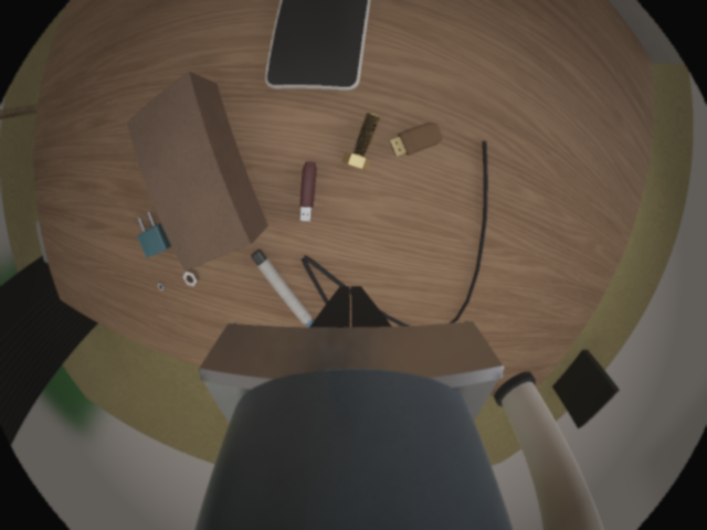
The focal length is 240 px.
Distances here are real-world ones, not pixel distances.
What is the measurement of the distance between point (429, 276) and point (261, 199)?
0.581 feet

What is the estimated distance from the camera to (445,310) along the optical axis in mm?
258

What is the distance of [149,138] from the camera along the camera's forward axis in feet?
0.393

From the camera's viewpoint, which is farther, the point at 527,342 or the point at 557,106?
the point at 527,342

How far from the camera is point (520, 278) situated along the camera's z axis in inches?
9.64

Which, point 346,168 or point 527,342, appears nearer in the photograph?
point 346,168

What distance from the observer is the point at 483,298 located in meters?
0.254

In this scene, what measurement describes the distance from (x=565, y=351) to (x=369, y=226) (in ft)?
1.579

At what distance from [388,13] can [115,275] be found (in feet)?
1.441

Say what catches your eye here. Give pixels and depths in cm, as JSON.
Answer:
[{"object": "marker", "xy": [281, 287], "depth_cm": 22.2}, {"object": "plug", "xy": [307, 190], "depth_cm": 18.4}, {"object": "box", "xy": [196, 172], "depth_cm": 13.7}, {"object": "nut", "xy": [189, 278], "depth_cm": 22.3}, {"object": "bolt", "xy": [362, 144], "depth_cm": 16.7}]

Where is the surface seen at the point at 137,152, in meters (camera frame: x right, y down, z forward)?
(-0.173, -0.090, 0.123)

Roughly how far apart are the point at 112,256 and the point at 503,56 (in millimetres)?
508

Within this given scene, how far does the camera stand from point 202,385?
1.437 meters

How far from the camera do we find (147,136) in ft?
0.389

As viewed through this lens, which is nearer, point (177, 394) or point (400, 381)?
point (400, 381)

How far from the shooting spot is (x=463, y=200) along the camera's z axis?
20.2 centimetres

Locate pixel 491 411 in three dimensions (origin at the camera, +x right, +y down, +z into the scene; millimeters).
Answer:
(1360, 1448, 1806)

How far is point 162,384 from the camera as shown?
1480 mm
